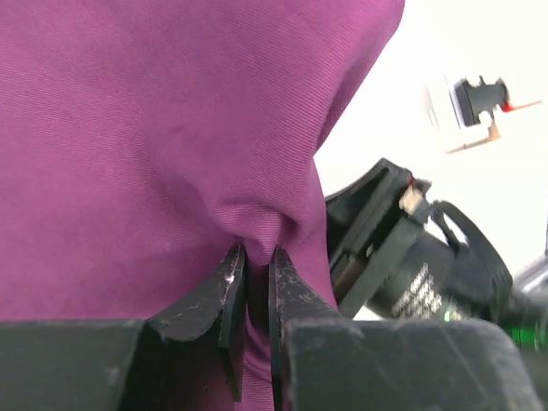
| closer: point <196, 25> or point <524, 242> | point <196, 25> |
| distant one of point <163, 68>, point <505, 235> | point <505, 235> |
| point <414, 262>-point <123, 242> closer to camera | point <123, 242> |
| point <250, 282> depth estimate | 13 cm |
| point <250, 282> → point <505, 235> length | 44 cm |
